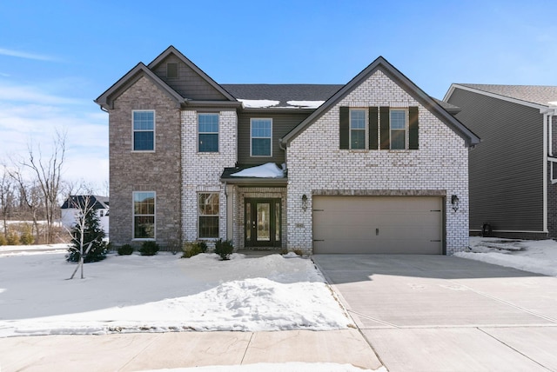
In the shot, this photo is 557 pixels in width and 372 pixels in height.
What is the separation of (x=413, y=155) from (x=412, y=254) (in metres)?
3.89

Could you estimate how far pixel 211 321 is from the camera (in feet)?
18.7

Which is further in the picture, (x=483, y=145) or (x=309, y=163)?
(x=483, y=145)

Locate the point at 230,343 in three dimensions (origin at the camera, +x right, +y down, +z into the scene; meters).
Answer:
(-0.68, 2.23, 4.87)

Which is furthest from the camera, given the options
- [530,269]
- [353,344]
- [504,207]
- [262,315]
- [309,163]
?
[504,207]

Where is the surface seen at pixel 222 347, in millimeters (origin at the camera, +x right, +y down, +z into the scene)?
(-772, 2220, 4750)

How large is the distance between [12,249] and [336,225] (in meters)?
16.4

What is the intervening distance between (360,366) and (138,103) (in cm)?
1309

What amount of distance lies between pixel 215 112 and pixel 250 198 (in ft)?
12.9

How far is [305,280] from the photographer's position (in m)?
8.52

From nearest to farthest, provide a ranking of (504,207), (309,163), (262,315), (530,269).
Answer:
(262,315) → (530,269) → (309,163) → (504,207)

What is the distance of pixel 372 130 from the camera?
44.6 feet

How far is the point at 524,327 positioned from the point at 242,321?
14.7 ft

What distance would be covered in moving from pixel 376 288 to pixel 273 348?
3.90 m

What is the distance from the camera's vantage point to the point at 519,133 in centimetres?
1731

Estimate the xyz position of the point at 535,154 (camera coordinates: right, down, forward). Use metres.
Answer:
(12.05, -1.49, 16.19)

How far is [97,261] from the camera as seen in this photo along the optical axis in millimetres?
12547

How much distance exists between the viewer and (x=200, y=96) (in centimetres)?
1448

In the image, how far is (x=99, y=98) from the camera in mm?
13789

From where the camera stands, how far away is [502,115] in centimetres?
1841

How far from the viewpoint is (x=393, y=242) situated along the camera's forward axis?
13594mm

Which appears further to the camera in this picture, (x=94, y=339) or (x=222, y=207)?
(x=222, y=207)

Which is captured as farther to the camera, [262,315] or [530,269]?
[530,269]
